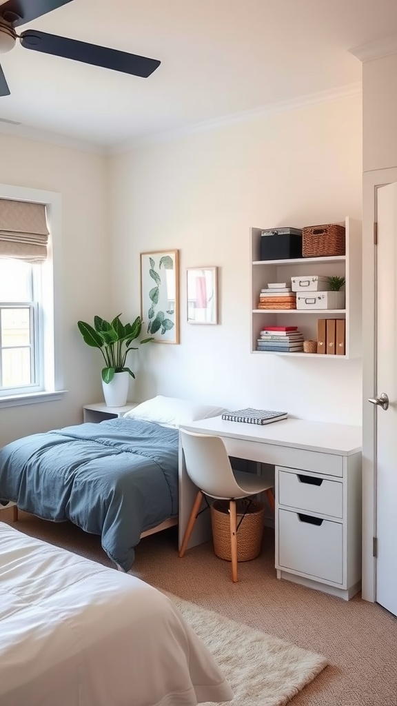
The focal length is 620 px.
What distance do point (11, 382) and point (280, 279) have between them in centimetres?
213

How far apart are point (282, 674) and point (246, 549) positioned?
1100 mm

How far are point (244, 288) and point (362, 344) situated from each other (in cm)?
108

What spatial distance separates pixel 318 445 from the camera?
120 inches

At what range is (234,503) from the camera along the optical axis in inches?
131

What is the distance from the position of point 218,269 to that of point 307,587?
2146 mm

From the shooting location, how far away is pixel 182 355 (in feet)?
15.2

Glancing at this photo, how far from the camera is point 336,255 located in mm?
3420

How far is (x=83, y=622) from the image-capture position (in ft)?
5.34

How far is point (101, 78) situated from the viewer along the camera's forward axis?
3432 millimetres

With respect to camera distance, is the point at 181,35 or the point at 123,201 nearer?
the point at 181,35

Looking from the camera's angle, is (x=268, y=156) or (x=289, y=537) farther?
(x=268, y=156)

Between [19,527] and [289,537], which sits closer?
[289,537]

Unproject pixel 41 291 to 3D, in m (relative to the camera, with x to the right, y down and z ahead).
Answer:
(-1.20, -0.47, 4.76)

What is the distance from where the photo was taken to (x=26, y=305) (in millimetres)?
4660

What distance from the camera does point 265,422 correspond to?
143 inches

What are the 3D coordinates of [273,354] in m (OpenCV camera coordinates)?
(0.45, 0.01, 3.68)

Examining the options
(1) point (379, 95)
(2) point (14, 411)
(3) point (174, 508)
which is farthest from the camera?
(2) point (14, 411)

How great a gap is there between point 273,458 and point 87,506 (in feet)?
3.32

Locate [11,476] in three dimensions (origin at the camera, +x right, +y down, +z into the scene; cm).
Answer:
(-115, 76, 383)

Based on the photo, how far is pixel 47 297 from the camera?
473 cm

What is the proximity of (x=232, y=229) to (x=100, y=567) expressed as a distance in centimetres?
277

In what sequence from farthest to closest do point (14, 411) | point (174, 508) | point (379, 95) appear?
point (14, 411) > point (174, 508) > point (379, 95)
